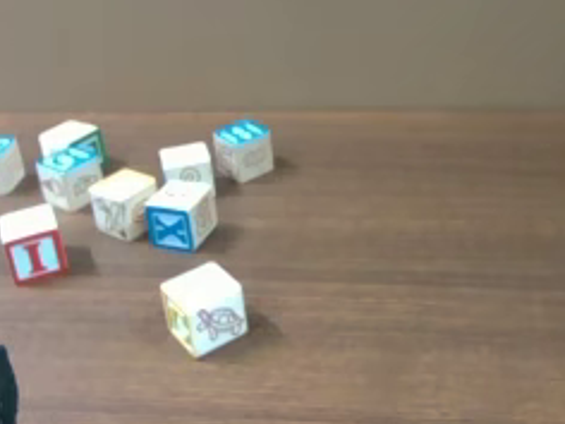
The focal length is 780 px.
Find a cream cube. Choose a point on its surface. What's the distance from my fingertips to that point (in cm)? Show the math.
Where the fingertips would meet: at (388, 398), depth ≈ 9.5 cm
Cream cube: at (123, 195), depth ≈ 46.8 cm
Forward = object depth - fingertip depth = 46.8 - 9.5 = 37.3 cm
Right of the fingertips ≈ -16.0 cm
Down from the fingertips ≈ 1.5 cm
Distance = sqrt(forward^2 + right^2 + down^2) = sqrt(37.3^2 + (-16.0)^2 + 1.5^2) = 40.6 cm
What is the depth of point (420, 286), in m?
0.42
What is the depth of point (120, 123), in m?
0.64
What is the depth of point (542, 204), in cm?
49.4
